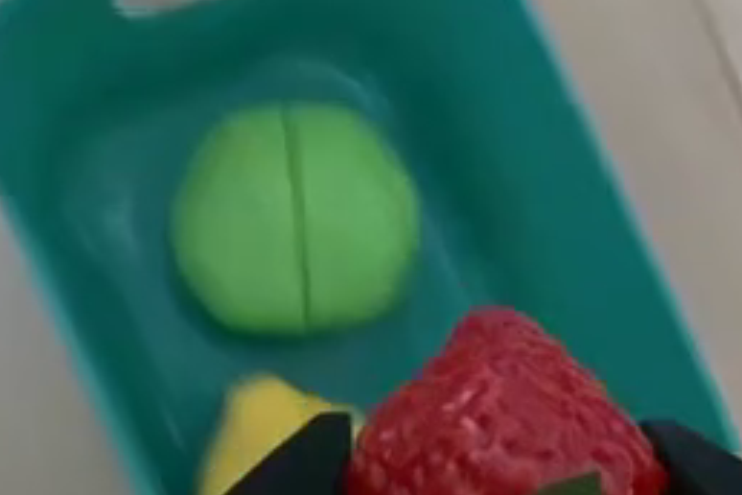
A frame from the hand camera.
> Tell me the distance between the camera and the little red strawberry at pixel (501, 424).
86 millimetres, roughly.
> Give your best guess for how wide the green ball at pixel (297, 194) is.
49 millimetres, roughly.
> I want to know how far the green ball at pixel (297, 194) is from the little red strawberry at pixel (501, 424).
~104 millimetres
